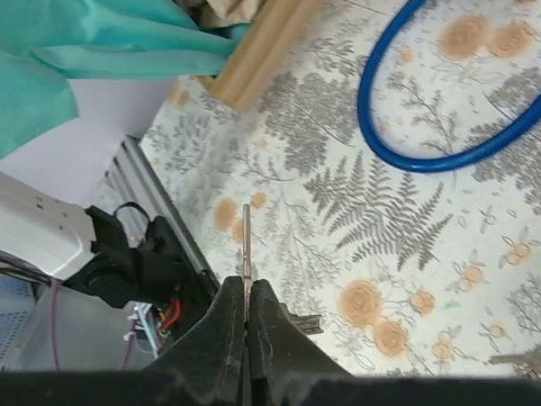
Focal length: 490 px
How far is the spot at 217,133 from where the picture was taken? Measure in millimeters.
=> 620 millimeters from the camera.
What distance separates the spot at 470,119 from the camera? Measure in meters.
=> It's about 0.391 meters away.
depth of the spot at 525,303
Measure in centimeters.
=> I'd estimate 32.8 centimeters.
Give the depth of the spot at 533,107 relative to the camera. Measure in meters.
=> The camera is 0.352 meters from the spot at 533,107.
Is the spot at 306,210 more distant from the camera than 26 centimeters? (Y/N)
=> Y
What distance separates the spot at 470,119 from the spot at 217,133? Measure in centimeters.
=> About 32.2 centimeters, straight-line.
